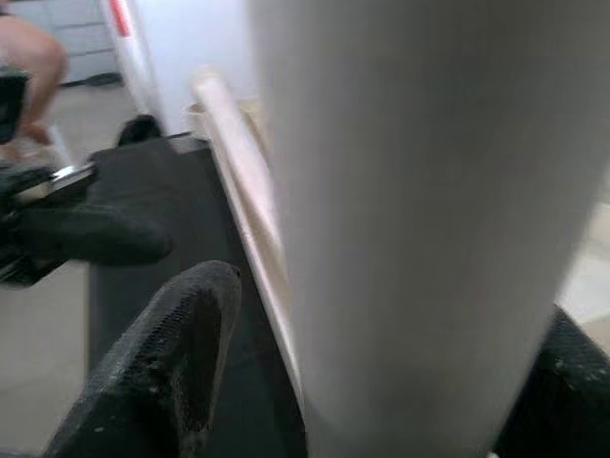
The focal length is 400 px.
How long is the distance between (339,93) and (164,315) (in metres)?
0.049

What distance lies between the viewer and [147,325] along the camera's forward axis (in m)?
0.067

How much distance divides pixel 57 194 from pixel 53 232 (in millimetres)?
34

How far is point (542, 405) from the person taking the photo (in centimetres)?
6.1

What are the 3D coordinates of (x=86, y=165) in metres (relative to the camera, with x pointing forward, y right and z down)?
(0.234, -0.129, -0.037)

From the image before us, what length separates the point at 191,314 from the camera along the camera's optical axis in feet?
0.235

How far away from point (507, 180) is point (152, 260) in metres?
0.179

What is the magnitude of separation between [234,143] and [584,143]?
1.037 ft

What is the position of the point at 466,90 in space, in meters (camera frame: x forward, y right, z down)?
(0.038, 0.016, -0.013)

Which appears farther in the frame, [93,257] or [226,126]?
[226,126]

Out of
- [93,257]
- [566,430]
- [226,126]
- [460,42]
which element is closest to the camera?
[460,42]

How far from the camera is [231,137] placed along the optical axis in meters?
0.349

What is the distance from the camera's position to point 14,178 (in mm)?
190

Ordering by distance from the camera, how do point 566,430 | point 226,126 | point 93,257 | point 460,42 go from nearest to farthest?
point 460,42 < point 566,430 < point 93,257 < point 226,126

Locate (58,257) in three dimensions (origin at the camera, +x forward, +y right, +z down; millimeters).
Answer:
(193, -120, 14)

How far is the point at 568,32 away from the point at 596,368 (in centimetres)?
4.8

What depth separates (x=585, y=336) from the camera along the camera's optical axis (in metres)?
0.063

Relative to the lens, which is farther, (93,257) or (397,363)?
(93,257)

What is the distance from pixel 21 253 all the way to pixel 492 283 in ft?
0.708

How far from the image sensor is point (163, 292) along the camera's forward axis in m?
0.076

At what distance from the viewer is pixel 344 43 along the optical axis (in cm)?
4.0

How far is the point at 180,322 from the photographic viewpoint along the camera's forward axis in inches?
2.71
